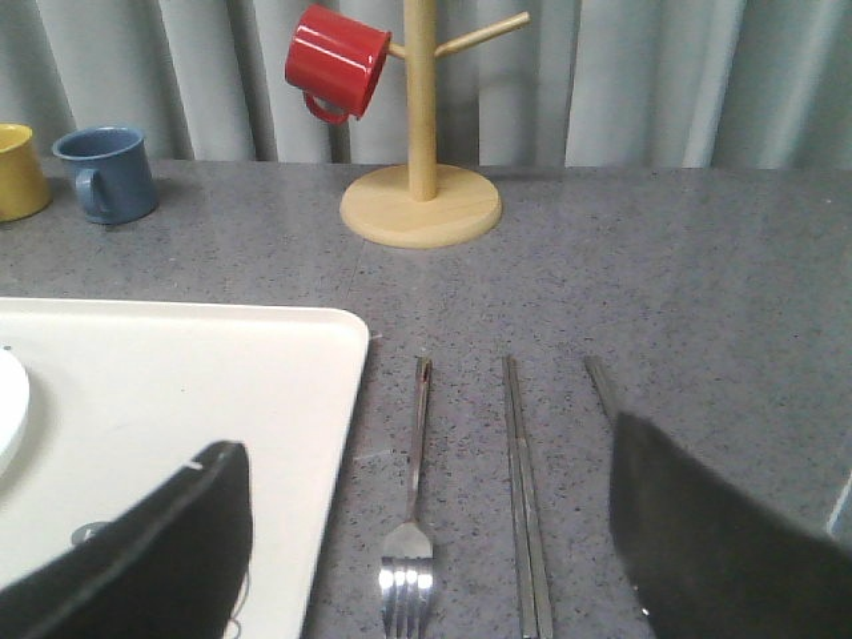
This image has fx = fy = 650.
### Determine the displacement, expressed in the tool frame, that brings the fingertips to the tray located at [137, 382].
In the gripper frame, the offset from the fingertips to the tray located at [137, 382] is 18.6 cm to the left, 12.3 cm down and 27.6 cm forward.

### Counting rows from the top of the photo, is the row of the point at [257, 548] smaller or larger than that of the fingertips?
The row number is larger for the point at [257, 548].

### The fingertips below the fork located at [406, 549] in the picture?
No.

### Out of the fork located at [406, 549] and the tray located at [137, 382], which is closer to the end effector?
Looks like the fork.

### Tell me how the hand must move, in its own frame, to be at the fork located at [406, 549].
It's 1.2 cm to the left, 15.4 cm down and 16.1 cm forward in the gripper's frame.

